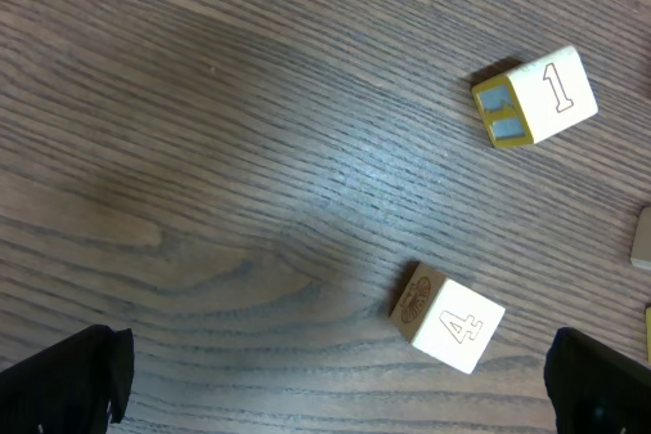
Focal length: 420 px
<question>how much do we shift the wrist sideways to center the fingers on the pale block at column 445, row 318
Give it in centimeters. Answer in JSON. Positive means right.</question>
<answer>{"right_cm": 4.9}</answer>
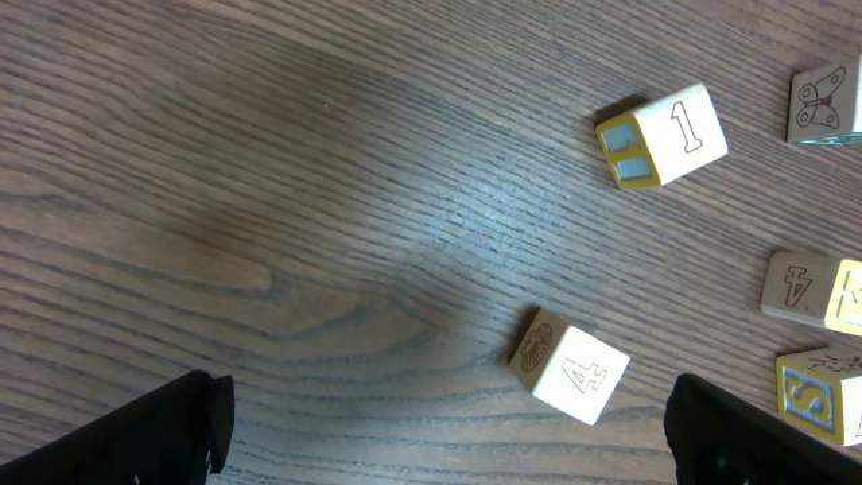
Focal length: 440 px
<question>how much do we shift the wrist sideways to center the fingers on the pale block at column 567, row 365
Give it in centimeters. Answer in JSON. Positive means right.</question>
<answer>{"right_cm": 5.1}</answer>
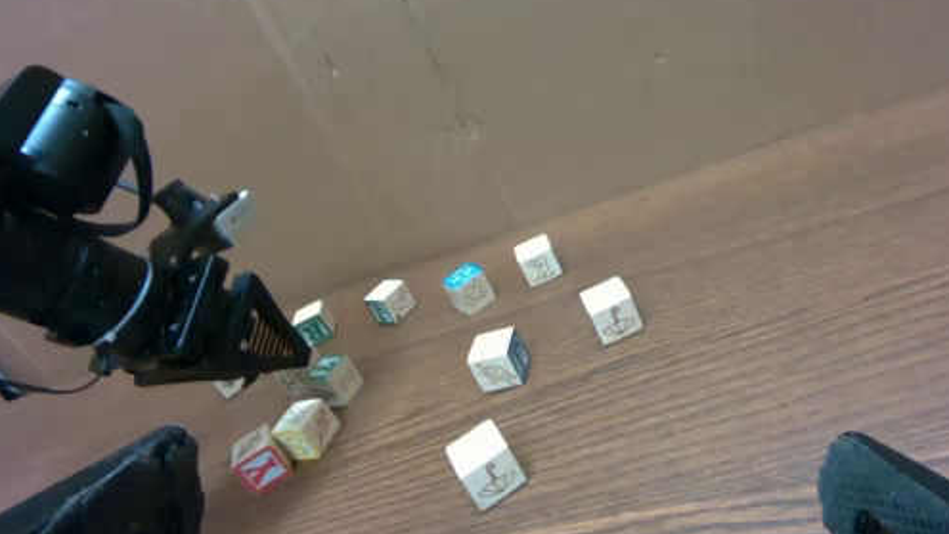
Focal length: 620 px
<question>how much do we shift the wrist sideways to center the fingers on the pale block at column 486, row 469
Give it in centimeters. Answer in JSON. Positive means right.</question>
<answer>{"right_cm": -2.2}</answer>
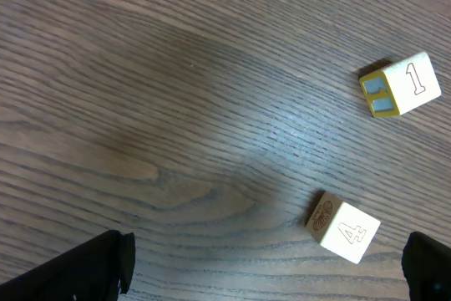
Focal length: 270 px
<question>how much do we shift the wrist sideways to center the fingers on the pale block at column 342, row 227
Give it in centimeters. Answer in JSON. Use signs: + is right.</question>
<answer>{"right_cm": 5.1}</answer>
